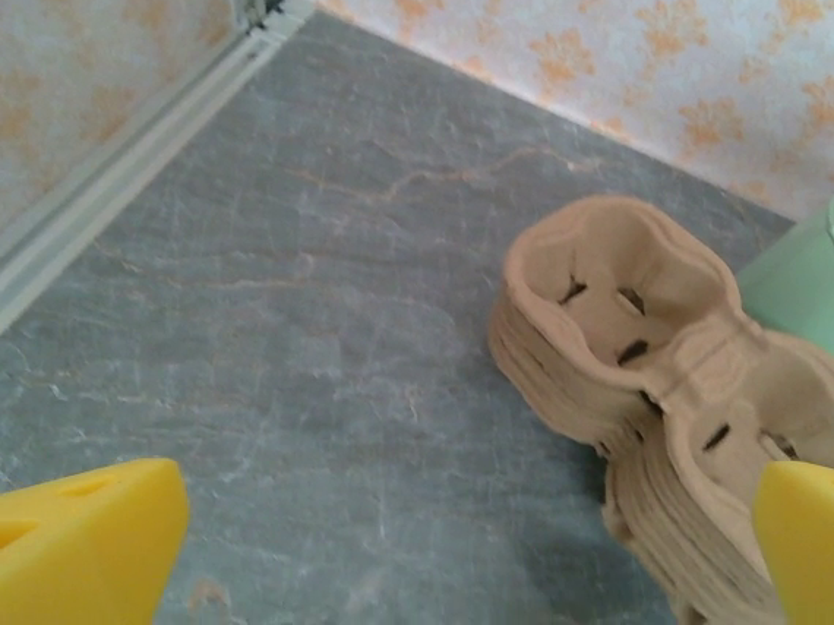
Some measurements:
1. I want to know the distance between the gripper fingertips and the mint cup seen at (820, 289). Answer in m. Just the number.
0.298
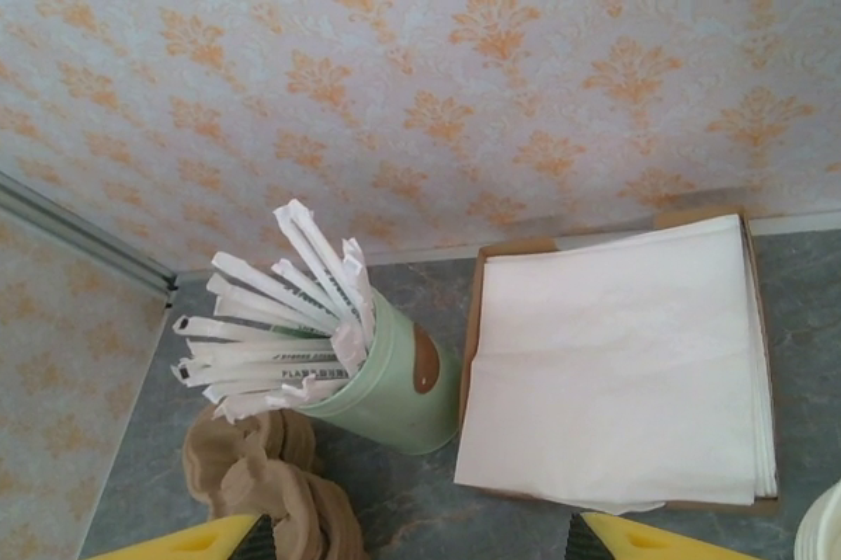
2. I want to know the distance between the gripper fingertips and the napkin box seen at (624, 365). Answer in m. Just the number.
0.341
